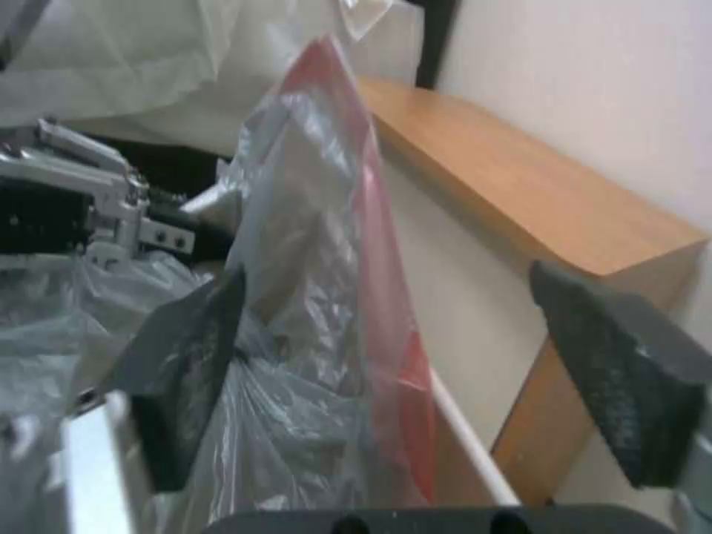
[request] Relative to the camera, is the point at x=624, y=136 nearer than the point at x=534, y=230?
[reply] No
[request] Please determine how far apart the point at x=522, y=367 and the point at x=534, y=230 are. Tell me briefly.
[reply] Somewhere around 8.2 centimeters.
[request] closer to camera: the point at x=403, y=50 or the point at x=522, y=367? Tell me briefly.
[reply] The point at x=522, y=367 sits closer.
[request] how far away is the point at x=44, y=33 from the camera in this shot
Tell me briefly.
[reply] About 34.1 centimeters.
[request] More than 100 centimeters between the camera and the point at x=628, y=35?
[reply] No
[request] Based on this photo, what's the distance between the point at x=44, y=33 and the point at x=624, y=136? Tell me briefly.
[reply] Around 67.4 centimeters.
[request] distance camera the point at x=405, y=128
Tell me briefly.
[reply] Approximately 37.9 centimeters.
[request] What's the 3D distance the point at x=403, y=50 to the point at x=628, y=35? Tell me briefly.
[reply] Looks like 33.4 centimeters.
